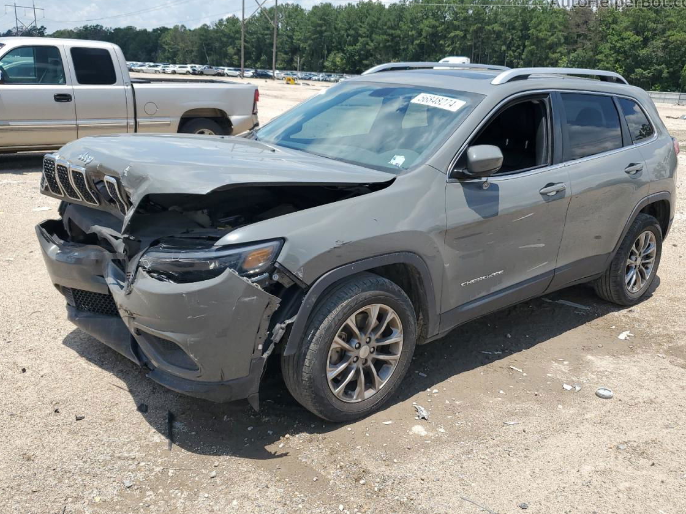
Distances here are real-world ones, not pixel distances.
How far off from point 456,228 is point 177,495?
2068mm

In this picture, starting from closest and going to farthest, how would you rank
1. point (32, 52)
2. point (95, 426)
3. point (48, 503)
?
1. point (48, 503)
2. point (95, 426)
3. point (32, 52)

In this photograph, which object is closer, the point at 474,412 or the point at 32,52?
the point at 474,412

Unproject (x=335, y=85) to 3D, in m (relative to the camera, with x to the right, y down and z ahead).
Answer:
(-0.06, -1.35, 5.08)

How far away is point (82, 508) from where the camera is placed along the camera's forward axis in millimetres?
2920

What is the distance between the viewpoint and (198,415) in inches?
146

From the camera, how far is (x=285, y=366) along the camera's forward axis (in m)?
3.33

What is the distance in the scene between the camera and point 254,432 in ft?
11.7

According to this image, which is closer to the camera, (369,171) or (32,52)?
(369,171)

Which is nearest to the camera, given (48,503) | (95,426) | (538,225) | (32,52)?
(48,503)

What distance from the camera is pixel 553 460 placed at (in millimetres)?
3445

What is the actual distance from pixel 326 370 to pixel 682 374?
109 inches

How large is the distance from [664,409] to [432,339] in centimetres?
154

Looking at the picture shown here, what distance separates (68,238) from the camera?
166 inches

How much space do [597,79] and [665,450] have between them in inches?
125

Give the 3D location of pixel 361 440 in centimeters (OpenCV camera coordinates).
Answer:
(10, 100, 355)

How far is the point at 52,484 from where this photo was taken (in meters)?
3.06

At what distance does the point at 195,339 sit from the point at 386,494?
1170 mm

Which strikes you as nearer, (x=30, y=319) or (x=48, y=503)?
(x=48, y=503)

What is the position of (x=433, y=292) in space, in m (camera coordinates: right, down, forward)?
(0.53, 0.21, 3.81)

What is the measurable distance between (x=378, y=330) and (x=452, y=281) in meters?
0.59

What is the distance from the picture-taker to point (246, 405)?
382 cm

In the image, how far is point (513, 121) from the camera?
453 centimetres
